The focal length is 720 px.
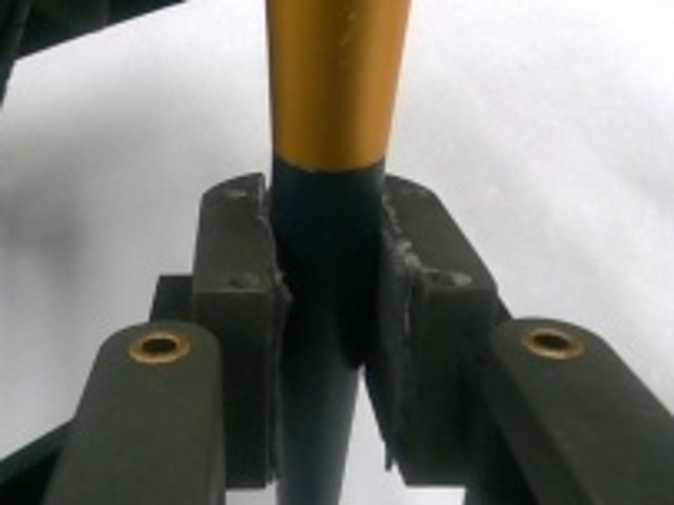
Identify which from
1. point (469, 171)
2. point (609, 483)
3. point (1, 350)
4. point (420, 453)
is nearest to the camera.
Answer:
point (609, 483)

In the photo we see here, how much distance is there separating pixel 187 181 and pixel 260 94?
0.210 ft

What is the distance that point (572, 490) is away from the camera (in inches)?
2.30

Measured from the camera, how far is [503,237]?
0.797 ft

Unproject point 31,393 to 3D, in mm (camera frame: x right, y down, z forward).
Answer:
(-100, 46, 227)

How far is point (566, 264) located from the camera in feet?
0.754

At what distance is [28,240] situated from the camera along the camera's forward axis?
0.945 ft

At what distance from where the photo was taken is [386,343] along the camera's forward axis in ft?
0.298

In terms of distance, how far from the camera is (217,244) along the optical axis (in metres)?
0.088

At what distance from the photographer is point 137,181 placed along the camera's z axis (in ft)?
0.995

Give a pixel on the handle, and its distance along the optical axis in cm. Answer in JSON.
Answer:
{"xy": [343, 11], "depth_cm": 7.2}

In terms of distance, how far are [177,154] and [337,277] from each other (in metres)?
0.237

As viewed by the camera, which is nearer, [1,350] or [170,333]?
[170,333]

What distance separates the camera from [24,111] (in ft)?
1.207

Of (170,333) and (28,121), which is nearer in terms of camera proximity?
(170,333)

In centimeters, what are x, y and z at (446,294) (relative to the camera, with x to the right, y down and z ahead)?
(1.1, 0.4, 7.8)

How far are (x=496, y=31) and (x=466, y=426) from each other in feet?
0.949

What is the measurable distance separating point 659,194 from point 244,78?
194 millimetres
